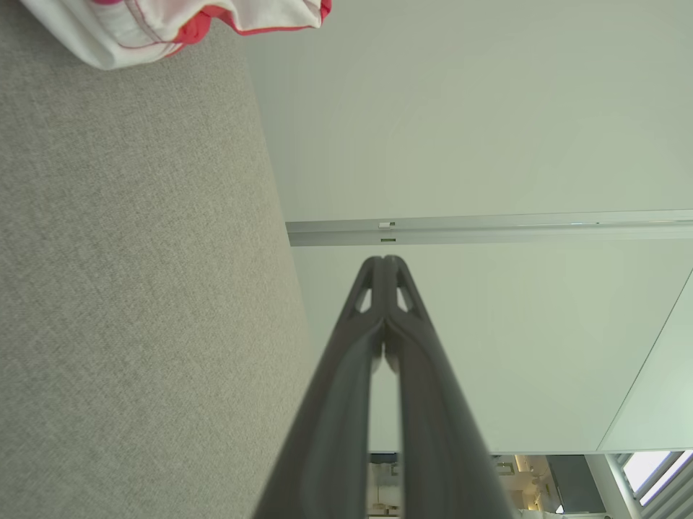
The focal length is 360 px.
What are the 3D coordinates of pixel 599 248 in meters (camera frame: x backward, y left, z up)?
(-0.761, -0.582, 0.026)

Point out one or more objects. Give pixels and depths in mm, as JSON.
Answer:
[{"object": "garment", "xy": [155, 24], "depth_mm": 134}]

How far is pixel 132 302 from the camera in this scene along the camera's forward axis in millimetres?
197

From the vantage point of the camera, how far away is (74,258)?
0.540 feet

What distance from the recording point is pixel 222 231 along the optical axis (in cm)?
28.9

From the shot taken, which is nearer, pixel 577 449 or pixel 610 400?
pixel 610 400

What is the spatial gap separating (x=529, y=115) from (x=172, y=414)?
697mm

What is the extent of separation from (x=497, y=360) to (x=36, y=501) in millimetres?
1065

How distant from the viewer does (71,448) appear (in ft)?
0.539

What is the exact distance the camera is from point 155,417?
0.215 m

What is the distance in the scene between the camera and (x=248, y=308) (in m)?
0.331

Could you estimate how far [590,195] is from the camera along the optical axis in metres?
0.693

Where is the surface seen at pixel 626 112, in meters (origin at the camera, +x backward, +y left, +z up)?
(-0.588, -0.512, 0.270)

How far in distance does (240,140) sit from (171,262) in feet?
0.489

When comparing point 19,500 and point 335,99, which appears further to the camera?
point 335,99

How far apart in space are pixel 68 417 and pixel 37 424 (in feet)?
0.044

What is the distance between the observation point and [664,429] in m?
1.097

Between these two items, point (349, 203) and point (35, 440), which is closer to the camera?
point (35, 440)
